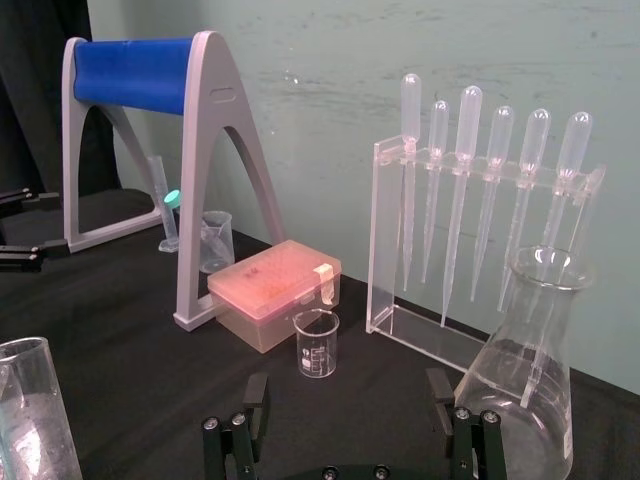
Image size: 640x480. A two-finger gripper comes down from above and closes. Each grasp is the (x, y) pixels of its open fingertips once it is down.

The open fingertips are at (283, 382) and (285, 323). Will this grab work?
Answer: No

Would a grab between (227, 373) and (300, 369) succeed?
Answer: No

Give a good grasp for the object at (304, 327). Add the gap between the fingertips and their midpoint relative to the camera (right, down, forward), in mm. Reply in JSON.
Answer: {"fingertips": [[283, 348], [351, 345]], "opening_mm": 60, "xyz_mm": [-6, 90, 351]}

